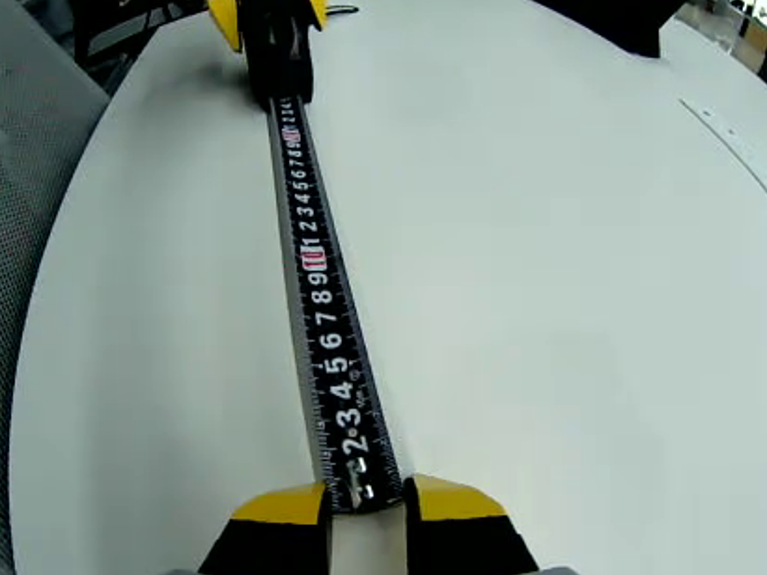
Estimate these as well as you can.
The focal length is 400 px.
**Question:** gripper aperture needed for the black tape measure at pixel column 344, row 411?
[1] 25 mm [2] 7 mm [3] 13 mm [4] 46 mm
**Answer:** [1]

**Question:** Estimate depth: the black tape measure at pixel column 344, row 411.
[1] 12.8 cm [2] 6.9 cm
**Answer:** [1]

